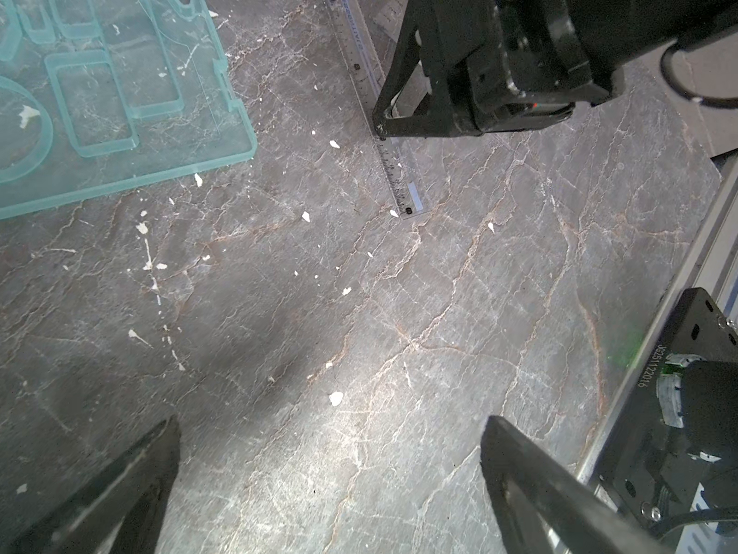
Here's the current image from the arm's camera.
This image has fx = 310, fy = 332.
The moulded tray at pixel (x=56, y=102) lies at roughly 15.5 centimetres from the camera.
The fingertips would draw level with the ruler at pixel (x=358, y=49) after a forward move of 19.8 centimetres.
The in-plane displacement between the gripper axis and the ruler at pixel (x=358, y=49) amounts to 1.9 centimetres right and 11.7 centimetres up.
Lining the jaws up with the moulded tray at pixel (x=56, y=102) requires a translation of 13.8 centimetres left and 8.6 centimetres up.
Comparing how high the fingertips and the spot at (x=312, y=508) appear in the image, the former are higher.
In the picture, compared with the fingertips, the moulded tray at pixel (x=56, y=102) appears higher.
